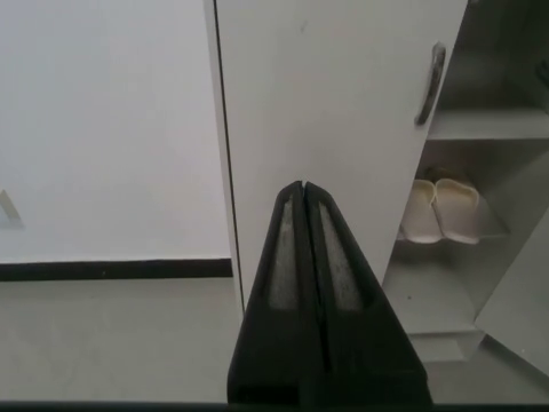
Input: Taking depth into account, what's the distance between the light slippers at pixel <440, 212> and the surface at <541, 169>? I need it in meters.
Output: 0.177 meters
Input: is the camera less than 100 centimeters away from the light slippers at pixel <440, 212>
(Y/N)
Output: Y
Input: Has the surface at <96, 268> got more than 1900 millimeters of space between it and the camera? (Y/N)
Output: N
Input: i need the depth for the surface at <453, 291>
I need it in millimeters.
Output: 870 millimeters
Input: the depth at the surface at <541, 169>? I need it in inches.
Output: 24.3 inches
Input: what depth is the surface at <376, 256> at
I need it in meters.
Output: 0.615 meters
